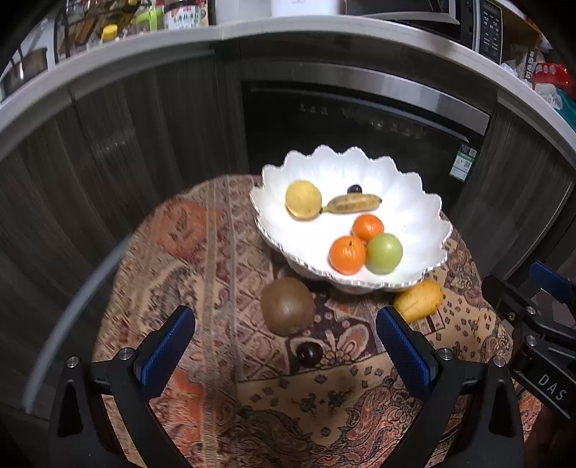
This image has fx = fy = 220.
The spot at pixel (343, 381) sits 7.7 in from the camera.
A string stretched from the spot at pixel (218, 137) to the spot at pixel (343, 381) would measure 24.2 in.
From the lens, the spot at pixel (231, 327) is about 9.3 in away.
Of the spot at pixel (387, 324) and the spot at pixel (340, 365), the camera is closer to the spot at pixel (387, 324).
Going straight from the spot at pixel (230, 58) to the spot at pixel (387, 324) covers 24.9 in.
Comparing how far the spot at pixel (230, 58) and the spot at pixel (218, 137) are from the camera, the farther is the spot at pixel (218, 137).
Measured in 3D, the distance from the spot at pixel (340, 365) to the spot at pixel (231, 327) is 5.0 in.
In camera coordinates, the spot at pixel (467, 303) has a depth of 9.3 in.
